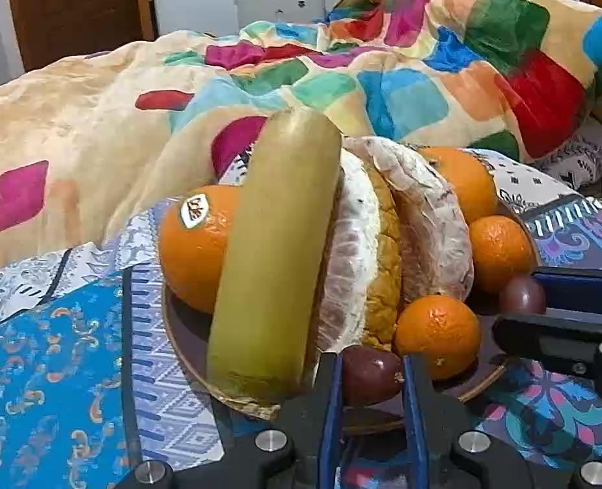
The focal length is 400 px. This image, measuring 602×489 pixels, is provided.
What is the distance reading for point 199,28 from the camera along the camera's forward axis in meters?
1.679

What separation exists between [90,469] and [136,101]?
18.46 inches

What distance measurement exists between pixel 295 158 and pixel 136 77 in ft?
2.100

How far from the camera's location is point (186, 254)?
0.163 meters

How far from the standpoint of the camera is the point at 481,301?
0.577 ft

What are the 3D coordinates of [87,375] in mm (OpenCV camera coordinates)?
(-118, 67, 186)

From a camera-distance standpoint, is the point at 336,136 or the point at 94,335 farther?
the point at 94,335

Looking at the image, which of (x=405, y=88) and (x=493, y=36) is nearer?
(x=405, y=88)

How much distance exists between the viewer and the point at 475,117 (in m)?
0.462

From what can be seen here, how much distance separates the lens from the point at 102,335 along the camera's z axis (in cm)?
20.6

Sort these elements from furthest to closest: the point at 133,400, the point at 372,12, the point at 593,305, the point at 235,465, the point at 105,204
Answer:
1. the point at 372,12
2. the point at 105,204
3. the point at 133,400
4. the point at 593,305
5. the point at 235,465

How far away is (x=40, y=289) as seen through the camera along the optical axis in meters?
0.309

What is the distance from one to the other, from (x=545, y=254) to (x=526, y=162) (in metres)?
0.352

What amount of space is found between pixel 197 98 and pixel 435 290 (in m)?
0.387

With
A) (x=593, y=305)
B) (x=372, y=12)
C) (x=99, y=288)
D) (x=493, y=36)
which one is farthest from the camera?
(x=372, y=12)

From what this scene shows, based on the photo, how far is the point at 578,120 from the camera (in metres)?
0.463

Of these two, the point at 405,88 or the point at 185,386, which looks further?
the point at 405,88

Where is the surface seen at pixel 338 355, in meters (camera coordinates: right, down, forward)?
(0.010, 0.033, 0.116)

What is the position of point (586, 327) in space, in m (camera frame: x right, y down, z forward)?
(0.090, 0.027, 0.103)

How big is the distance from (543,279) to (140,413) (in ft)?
0.617

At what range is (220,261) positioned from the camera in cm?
16.2

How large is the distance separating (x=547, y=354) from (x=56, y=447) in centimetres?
21.9

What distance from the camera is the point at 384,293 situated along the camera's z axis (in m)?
0.141
